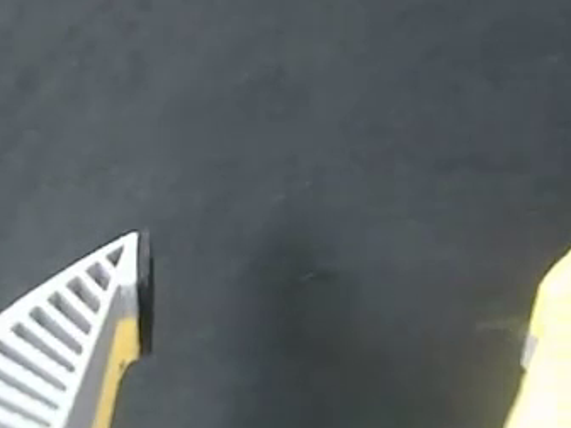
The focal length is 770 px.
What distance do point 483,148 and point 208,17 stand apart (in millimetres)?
69

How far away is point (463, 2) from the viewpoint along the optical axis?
0.185m

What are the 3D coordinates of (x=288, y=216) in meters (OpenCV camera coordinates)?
(0.001, 0.001, 0.173)

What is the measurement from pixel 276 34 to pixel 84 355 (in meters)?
0.103

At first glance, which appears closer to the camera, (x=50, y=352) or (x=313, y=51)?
(x=50, y=352)

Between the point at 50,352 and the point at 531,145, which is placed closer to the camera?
the point at 50,352

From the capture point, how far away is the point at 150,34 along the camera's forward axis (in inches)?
6.93

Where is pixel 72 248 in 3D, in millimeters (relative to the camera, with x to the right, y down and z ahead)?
(-47, 8, 167)

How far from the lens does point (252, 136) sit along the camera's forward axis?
0.575 feet

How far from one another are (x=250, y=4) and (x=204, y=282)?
0.066 meters

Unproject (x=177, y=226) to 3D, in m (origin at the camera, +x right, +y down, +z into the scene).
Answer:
(-0.024, 0.003, 0.171)

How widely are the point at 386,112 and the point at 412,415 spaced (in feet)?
0.213

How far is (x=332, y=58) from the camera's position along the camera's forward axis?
18.0cm

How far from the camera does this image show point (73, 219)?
168 millimetres

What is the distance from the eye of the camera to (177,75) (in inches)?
6.90

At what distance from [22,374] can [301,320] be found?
3.30 inches

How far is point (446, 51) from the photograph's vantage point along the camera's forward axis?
18.3cm

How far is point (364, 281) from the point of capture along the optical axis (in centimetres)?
17.3

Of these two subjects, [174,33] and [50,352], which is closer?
[50,352]

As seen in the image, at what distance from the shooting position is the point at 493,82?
0.600ft

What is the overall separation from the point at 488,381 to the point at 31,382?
0.355 feet
